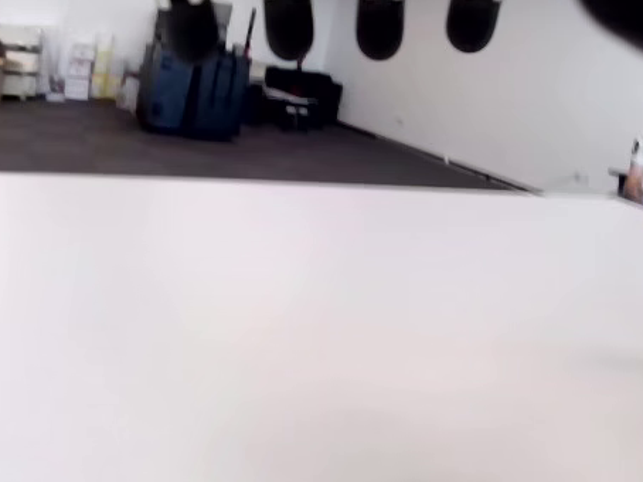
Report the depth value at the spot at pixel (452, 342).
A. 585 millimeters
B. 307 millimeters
B
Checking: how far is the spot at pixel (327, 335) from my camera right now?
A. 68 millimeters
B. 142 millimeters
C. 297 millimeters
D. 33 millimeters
C
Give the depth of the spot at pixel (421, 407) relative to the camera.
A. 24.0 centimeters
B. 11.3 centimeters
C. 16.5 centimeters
A
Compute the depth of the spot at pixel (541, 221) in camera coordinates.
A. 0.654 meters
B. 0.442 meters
A
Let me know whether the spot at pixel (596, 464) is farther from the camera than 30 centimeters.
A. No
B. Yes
A
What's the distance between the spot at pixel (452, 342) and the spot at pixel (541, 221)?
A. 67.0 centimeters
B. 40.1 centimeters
B
